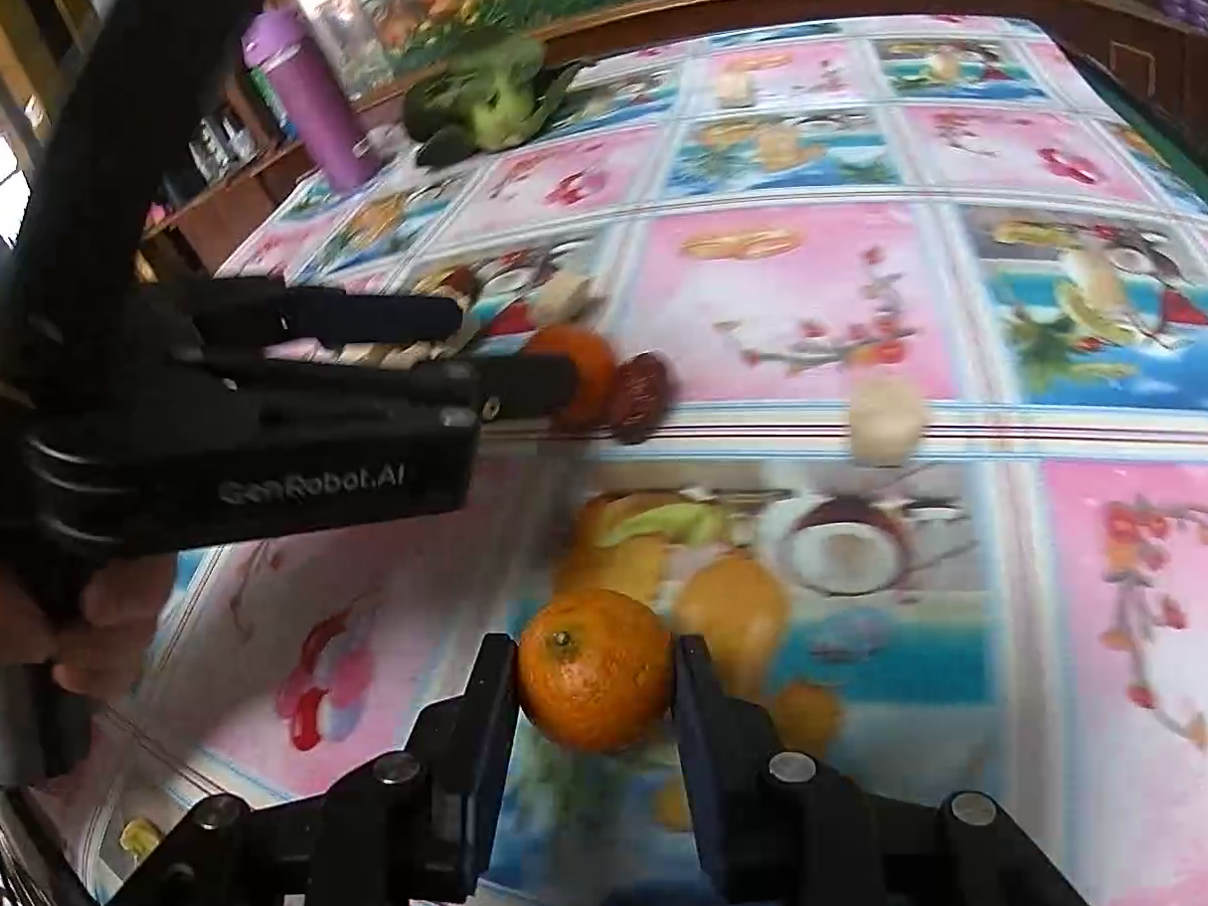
Question: In the real world, how wide is the orange at pixel (598, 652)? [cm] Tell me briefly.
Answer: Somewhere near 2.7 cm.

